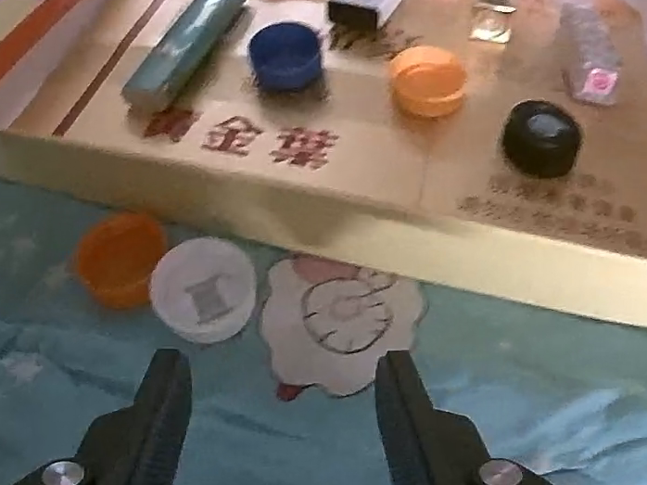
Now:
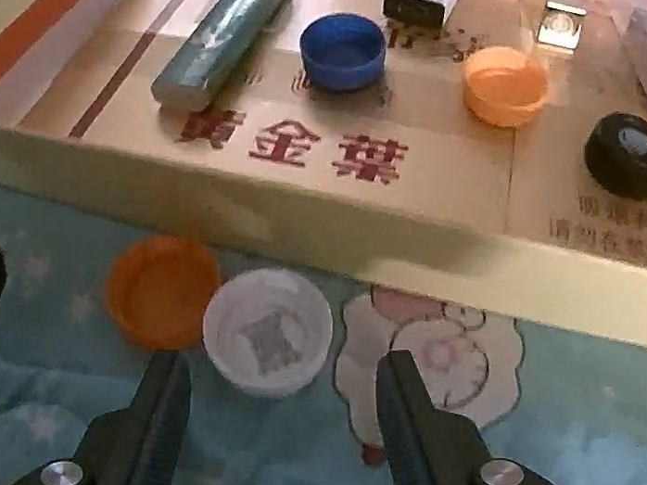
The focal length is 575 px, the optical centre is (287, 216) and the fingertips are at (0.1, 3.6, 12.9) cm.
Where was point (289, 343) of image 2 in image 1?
[223, 299]
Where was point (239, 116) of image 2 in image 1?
[196, 114]
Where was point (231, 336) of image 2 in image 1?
[175, 294]
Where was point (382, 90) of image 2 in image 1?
[321, 88]
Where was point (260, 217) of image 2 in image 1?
[205, 199]
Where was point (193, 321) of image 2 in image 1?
[143, 281]
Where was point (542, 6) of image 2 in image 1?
[472, 6]
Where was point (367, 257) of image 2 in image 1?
[294, 230]
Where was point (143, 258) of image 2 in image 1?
[107, 233]
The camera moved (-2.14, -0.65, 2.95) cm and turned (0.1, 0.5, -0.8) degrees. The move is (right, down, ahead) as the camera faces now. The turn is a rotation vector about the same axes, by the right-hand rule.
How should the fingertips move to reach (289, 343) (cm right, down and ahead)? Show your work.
Same point in image 1: (223, 299)
Lens distortion: small
With the camera's turn undone = (223, 299) rotated by (-0.1, -0.5, 0.8) degrees = (217, 299)
Shift in x = 217 − 289 = -72 px
Pixels from centre = 217 − 287 = -70 px
Depth = (focal length × move right − pixels from centre × move ahead) / shift = (575 × (-2.14) − (-70) × 2.95) / (-72) = (-1230.5 − (-206.5)) / (-72) = -1024 / (-72) = 14.2 cm
Right of the camera = (x − centre x) × depth / focal length = (289 − 287) × 14.2 / 575 = 0.0 cm
Down from the camera = (y − centre y) × depth / focal length = (343 − 216) × 14.2 / 575 = 3.1 cm
From the fingertips = (right, down, depth) − fingertips = (0.0, 3.1, 14.2) − (0.1, 3.6, 12.9) = (-0.1, -0.5, 1.3) cm
Between the fingers? maybe
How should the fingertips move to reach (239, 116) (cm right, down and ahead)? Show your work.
Same point in image 1: (196, 114)
Lens distortion: small
With the camera's turn undone = (196, 114) rotated by (-0.1, -0.5, 0.8) degrees = (192, 114)
Shift in x = 192 − 239 = -47 px
Pixels from centre = 192 − 287 = -95 px
Depth = (focal length × move right − pixels from centre × move ahead) / shift = (575 × (-2.14) − (-95) × 2.95) / (-47) = (-1230.5 − (-280.25)) / (-47) = -950.25 / (-47) = 20.2 cm
Right of the camera = (x − centre x) × depth / focal length = (239 − 287) × 20.2 / 575 = -1.7 cm
Down from the camera = (y − centre y) × depth / focal length = (116 − 216) × 20.2 / 575 = -3.5 cm
From the fingertips = (right, down, depth) − fingertips = (-1.7, -3.5, 20.2) − (0.1, 3.6, 12.9) = (-1.8, -7.1, 7.3) cm
Between the fingers? no
